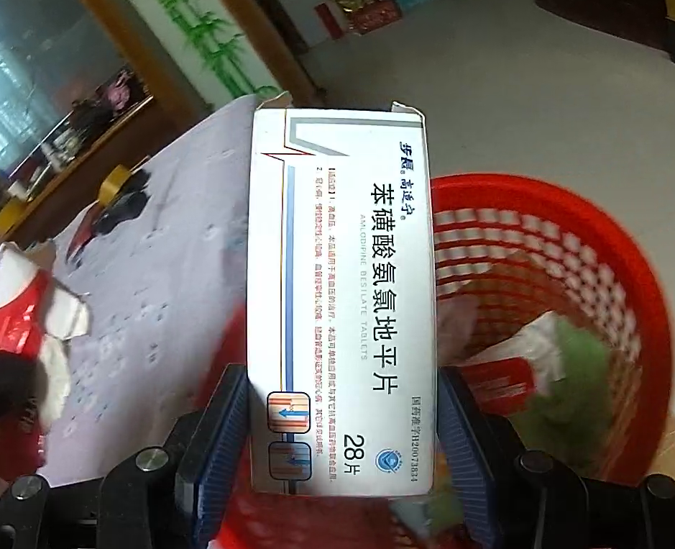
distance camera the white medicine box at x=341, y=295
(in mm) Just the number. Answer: 116
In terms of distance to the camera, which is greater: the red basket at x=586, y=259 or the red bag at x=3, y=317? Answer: red basket
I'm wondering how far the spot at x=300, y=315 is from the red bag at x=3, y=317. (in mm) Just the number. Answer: 99
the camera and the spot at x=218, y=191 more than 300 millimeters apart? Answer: yes
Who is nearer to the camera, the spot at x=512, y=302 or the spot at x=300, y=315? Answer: spot at x=300, y=315
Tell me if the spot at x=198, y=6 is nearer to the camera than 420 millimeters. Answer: no
